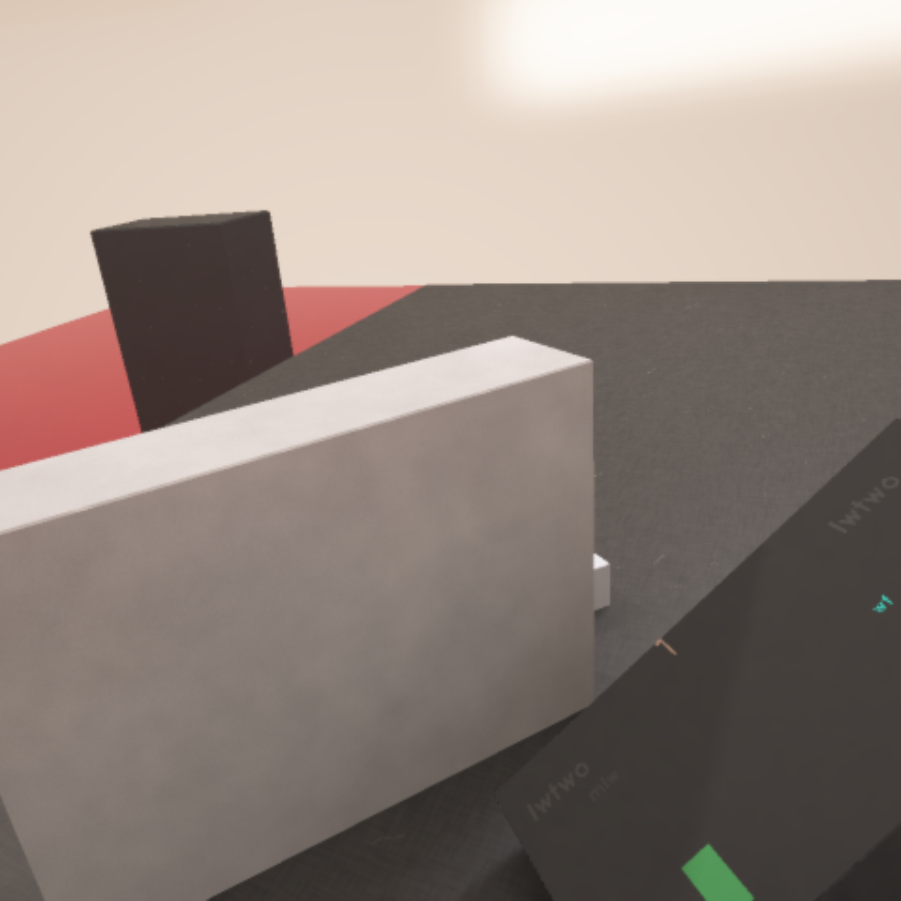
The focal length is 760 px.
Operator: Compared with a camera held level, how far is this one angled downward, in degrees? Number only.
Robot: 24
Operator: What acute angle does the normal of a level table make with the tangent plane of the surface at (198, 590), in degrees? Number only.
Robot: 0
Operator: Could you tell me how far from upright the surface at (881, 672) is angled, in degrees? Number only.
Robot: 56
